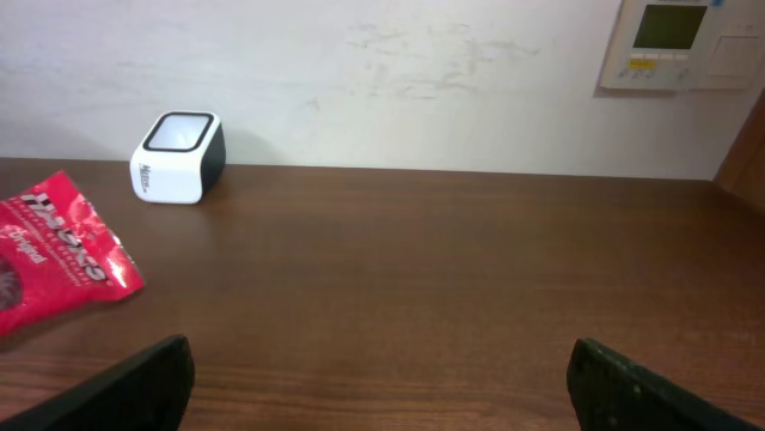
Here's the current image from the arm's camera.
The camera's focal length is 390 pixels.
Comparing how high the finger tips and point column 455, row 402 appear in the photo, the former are higher.
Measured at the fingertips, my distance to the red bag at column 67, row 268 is 32.7 cm.
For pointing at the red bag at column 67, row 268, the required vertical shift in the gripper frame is down.
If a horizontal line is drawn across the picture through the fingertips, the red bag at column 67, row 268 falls above it.
